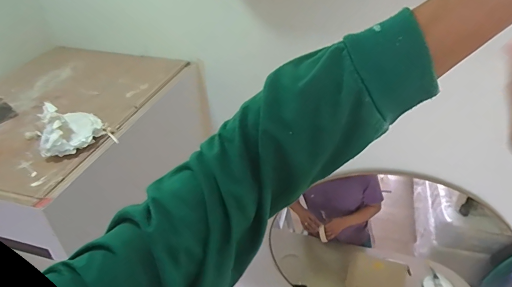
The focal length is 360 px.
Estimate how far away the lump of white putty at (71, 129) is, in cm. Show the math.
Edges: (41, 133), (105, 133)
True size ≈ 13.5 cm
Size in pixels = 105 - 41 = 64 px
Depth = focal length * true size / size in pixels = 360 * 13.5 / 64 = 75.9 cm
